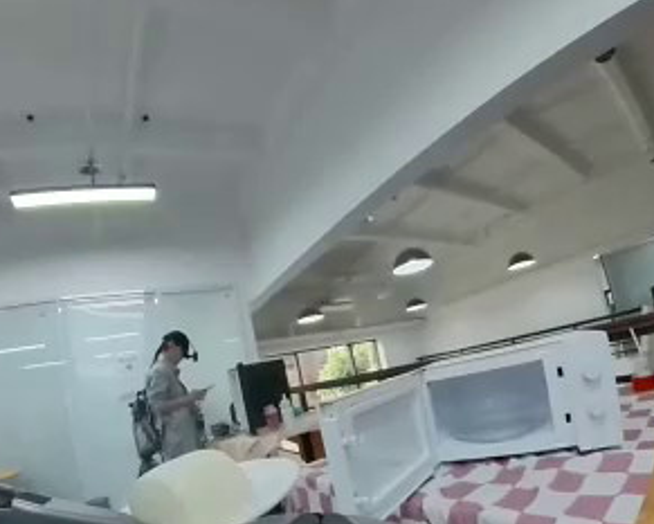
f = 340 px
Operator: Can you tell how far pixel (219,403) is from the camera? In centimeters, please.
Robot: 354 cm
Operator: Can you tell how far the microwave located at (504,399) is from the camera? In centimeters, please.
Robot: 77 cm
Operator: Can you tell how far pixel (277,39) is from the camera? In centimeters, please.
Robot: 277 cm
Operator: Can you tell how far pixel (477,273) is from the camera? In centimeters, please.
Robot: 625 cm
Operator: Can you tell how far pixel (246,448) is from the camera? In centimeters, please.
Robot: 185 cm
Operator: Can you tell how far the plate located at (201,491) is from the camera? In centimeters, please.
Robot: 17 cm
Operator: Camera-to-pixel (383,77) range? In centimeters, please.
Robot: 229 cm
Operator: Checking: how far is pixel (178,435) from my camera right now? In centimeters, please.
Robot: 187 cm
